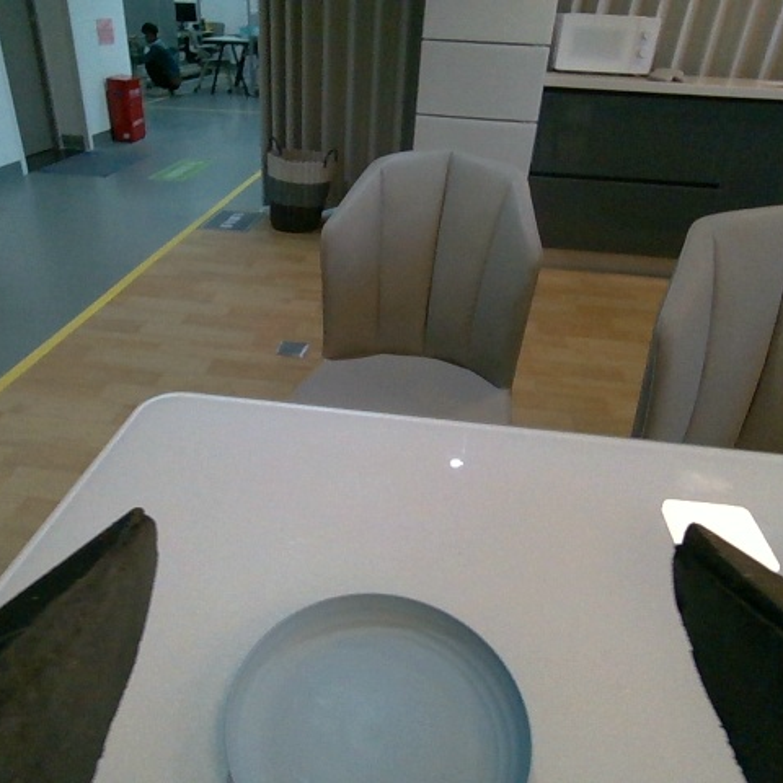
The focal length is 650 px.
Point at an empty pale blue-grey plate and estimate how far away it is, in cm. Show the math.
Position in the image: (374, 692)
Edge pixels: (229, 688), (516, 688)
Apparent size = 516 - 229 = 287 px
Actual size ≈ 19.9 cm
Distance = focal length · actual size / apparent size = 650 · 19.9 / 287 = 45.1 cm
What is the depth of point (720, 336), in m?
1.031
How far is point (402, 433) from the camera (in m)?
0.771
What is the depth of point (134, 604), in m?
0.092
